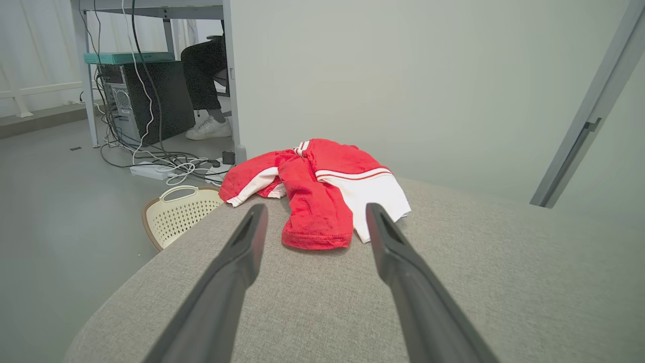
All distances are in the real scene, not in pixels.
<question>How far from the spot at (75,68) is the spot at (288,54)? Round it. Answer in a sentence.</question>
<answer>The spot at (288,54) and the spot at (75,68) sit about 81in from each other.</answer>
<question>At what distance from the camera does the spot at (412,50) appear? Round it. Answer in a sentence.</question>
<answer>In camera coordinates, the spot at (412,50) has a depth of 25in.</answer>
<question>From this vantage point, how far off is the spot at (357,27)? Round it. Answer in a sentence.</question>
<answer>The picture puts the spot at (357,27) at a depth of 25in.</answer>
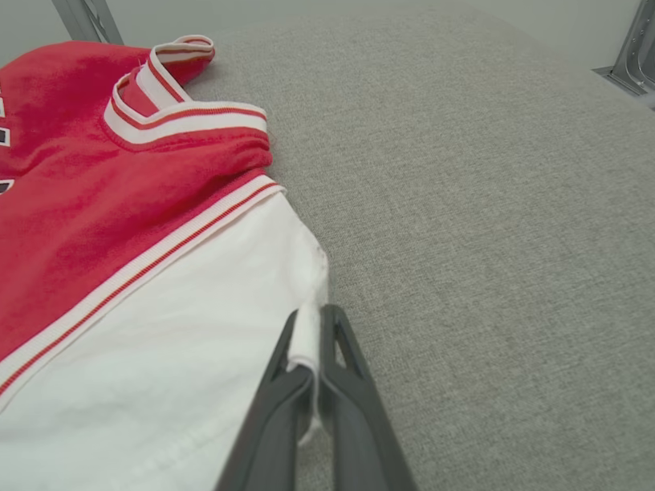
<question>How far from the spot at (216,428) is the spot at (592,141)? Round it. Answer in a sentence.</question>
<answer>The spot at (592,141) and the spot at (216,428) sit about 10in from each other.</answer>
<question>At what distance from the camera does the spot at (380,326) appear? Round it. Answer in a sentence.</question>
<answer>In camera coordinates, the spot at (380,326) has a depth of 6in.</answer>
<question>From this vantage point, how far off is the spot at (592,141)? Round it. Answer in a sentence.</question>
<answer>The picture puts the spot at (592,141) at a depth of 9in.</answer>
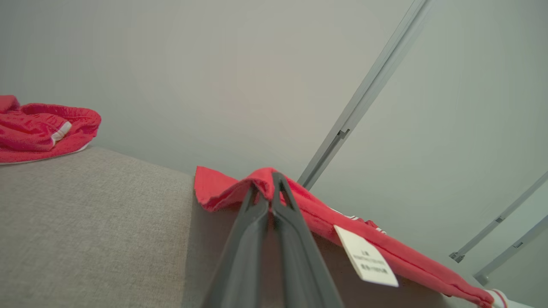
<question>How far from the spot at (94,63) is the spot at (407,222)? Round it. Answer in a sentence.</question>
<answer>The spot at (407,222) and the spot at (94,63) sit about 46in from each other.</answer>
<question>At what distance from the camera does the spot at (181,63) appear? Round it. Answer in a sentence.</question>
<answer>In camera coordinates, the spot at (181,63) has a depth of 19in.</answer>
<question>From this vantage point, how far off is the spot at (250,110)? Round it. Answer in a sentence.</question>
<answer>The picture puts the spot at (250,110) at a depth of 22in.</answer>
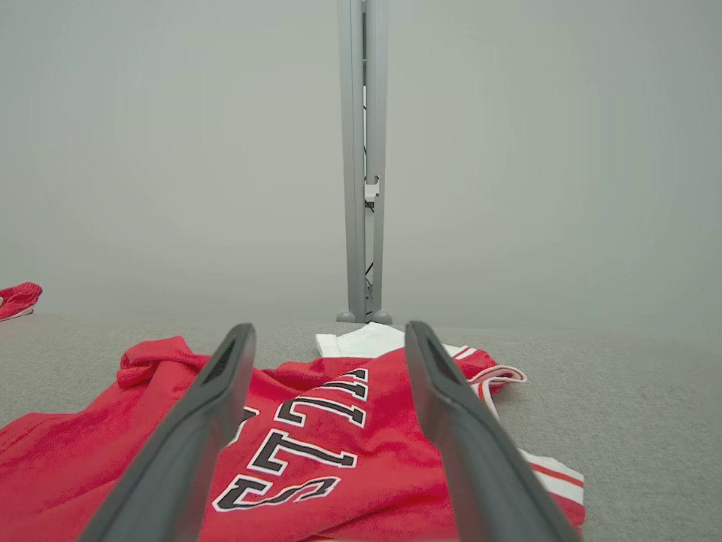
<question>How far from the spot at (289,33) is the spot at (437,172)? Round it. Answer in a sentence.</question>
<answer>The spot at (437,172) and the spot at (289,33) sit about 13in from each other.</answer>
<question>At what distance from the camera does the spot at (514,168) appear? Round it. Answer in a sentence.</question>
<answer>In camera coordinates, the spot at (514,168) has a depth of 25in.</answer>
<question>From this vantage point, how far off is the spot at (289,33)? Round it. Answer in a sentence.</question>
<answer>The picture puts the spot at (289,33) at a depth of 23in.</answer>
